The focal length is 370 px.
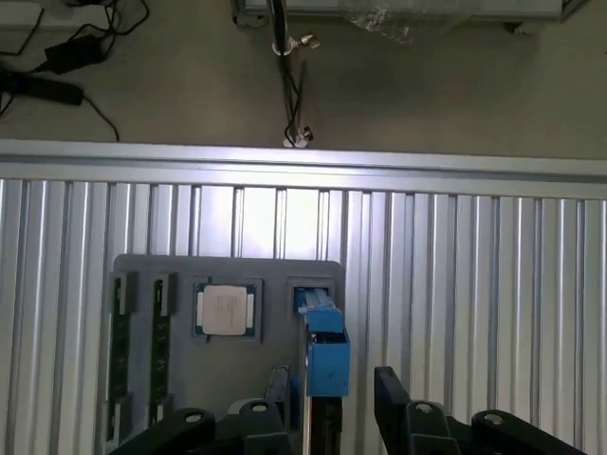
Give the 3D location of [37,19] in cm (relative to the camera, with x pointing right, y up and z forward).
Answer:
(-84.1, 67.4, 117.2)

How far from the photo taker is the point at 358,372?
0.336m

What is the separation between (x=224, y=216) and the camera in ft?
1.126

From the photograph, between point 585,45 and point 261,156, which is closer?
point 261,156

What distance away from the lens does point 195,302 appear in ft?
1.042

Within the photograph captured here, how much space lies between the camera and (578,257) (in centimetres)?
34.5

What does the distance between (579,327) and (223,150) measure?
1.206 feet

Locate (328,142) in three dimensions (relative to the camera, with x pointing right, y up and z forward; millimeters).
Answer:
(82, 283, 1184)

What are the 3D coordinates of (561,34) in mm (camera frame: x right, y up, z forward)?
(851, 651, 1217)

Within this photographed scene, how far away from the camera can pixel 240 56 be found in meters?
1.208

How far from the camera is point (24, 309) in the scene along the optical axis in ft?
1.113

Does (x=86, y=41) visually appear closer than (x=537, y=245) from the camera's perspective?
No

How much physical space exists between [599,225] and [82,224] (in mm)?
481

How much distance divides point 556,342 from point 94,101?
1352mm

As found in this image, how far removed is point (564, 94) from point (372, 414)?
1.327 meters

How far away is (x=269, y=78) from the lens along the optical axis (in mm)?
1205

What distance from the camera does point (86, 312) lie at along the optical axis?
1.111ft

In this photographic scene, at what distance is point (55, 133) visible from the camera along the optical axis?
47.00 inches

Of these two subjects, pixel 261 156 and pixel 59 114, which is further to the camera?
pixel 59 114

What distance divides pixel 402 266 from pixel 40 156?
350mm

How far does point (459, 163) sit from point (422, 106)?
0.946 meters
